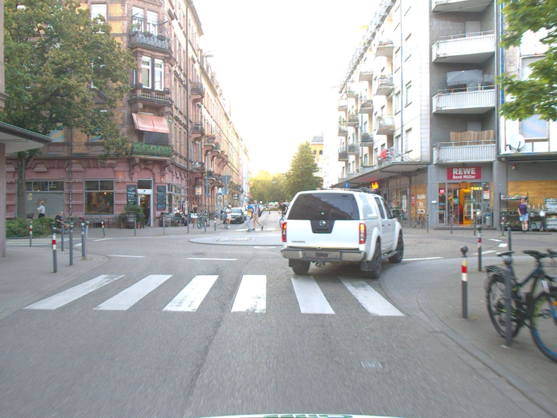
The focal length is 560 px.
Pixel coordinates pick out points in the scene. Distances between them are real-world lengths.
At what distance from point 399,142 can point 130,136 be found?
18100 millimetres

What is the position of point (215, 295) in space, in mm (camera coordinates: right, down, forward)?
(-1038, 1371, 9317)

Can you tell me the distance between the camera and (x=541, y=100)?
984 centimetres

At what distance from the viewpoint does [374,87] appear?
46.5 m

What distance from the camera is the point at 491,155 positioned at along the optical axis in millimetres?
29810

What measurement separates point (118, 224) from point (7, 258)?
72.3ft

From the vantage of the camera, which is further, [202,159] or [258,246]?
[202,159]

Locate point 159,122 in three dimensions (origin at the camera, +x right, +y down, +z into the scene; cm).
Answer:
(-805, -557, 3807)

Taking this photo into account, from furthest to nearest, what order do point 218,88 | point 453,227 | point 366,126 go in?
1. point 218,88
2. point 366,126
3. point 453,227

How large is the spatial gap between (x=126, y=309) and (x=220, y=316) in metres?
1.43

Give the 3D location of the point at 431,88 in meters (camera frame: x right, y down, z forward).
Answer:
(8.69, -6.50, 31.91)

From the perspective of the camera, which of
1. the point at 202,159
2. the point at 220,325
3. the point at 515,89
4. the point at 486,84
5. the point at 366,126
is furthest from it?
the point at 202,159

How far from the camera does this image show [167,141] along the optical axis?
125ft

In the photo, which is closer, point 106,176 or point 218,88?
point 106,176

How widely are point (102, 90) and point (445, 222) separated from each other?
20.4m

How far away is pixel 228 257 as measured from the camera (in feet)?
51.9

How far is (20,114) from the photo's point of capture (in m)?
29.1

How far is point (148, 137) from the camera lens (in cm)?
3740

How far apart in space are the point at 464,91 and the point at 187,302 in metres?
27.2

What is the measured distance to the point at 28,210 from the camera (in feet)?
105

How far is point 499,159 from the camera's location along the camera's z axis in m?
29.4

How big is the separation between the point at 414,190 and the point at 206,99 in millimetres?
35405
